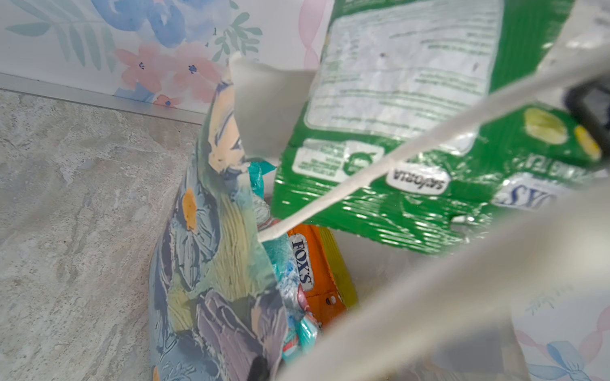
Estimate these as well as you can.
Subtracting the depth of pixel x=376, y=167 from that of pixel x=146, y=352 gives 15 centimeters.
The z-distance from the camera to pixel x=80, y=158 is 30 centimeters.
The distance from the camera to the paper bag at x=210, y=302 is 12 centimeters.
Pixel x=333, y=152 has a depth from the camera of 10 centimeters.
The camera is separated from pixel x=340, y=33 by 12 centimeters.
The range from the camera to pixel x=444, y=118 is 10 centimeters.
